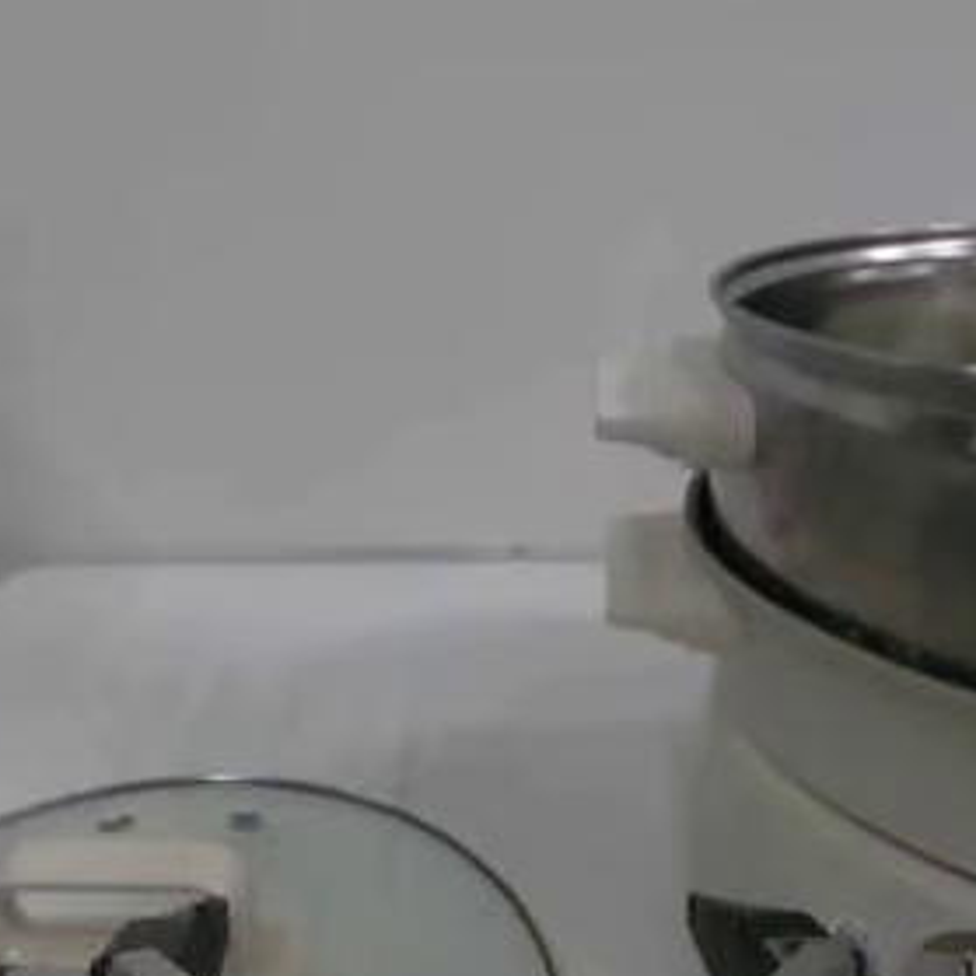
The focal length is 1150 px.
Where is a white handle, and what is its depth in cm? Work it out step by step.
Location: (676, 411)
Endpoints: (596, 402), (750, 402)
Size in pixels = 750 − 596 = 154 px
Real size ≈ 4.5 cm
Distance = focal length × real size ÷ size in pixels = 1150 × 4.5 ÷ 154 = 33.6 cm
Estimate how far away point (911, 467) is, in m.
0.266
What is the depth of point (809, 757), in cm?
33.1
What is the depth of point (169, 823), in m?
0.480
